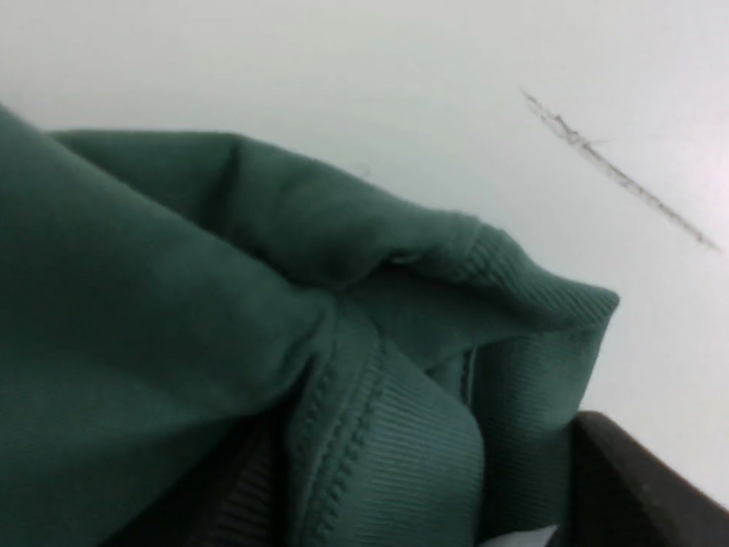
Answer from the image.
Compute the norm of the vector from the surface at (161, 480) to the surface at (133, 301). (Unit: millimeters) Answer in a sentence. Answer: distance from the surface at (161, 480) to the surface at (133, 301) is roughly 30 millimeters
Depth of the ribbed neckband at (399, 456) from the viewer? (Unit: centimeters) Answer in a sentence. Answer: In camera coordinates, the ribbed neckband at (399, 456) has a depth of 10.2 centimeters.
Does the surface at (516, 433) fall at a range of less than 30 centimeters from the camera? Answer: yes
